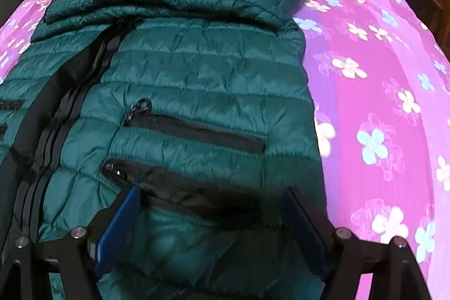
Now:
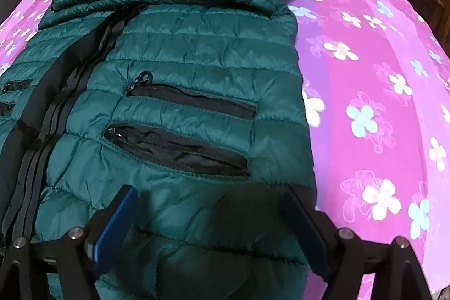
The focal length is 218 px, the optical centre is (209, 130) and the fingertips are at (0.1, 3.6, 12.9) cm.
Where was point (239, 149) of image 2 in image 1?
[250, 190]
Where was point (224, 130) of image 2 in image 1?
[232, 169]
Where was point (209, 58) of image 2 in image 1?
[213, 83]
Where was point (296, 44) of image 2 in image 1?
[304, 63]
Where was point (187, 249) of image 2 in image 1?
[197, 296]
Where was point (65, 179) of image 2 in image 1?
[63, 218]
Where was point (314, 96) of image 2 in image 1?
[324, 121]
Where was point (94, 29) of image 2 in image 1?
[88, 46]
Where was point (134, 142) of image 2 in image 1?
[134, 181]
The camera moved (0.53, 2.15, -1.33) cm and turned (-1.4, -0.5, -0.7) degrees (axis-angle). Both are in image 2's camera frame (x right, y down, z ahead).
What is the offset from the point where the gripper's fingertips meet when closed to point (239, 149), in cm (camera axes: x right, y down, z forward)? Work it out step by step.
Match in image 1: (250, 190)
Lens distortion: small
Without the rotation = (250, 190) rotated by (1.4, 0.5, 0.7) degrees = (251, 185)
Parallax in y = 185 - 149 = 36 px
Pixels from centre = 185 - 130 = 55 px
Depth = (focal length × move down - pixels from centre × move ahead) / parallax = (218 × 2.15 - 55 × (-1.33)) / 36 = (468.7 - (-73.15)) / 36 = 541.85 / 36 = 15.1 cm
Right of the camera = (x - centre x) × depth / focal length = (239 - 209) × 15.1 / 218 = 2.1 cm
Down from the camera = (y - centre y) × depth / focal length = (149 - 130) × 15.1 / 218 = 1.3 cm
From the fingertips = (right, down, depth) - fingertips = (2.1, 1.3, 15.1) - (0.1, 3.6, 12.9) = (2.0, -2.3, 2.2) cm
Would closing now pinch that exact spot? no
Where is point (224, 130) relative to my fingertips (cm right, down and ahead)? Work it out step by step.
Match in image 1: (232, 169)
Lens distortion: small
Without the rotation = (232, 169) rotated by (1.4, 0.5, 0.7) degrees = (233, 164)
Parallax in y = 164 - 130 = 34 px
Pixels from centre = 164 - 130 = 34 px
Depth = (focal length × move down - pixels from centre × move ahead) / parallax = (218 × 2.15 - 34 × (-1.33)) / 34 = (468.7 - (-45.22)) / 34 = 513.92 / 34 = 15.1 cm
Right of the camera = (x - centre x) × depth / focal length = (224 - 209) × 15.1 / 218 = 1.0 cm
Down from the camera = (y - centre y) × depth / focal length = (130 - 130) × 15.1 / 218 = 0.0 cm
From the fingertips = (right, down, depth) - fingertips = (1.0, 0.0, 15.1) - (0.1, 3.6, 12.9) = (0.9, -3.6, 2.2) cm
Would closing now pinch that exact spot? no
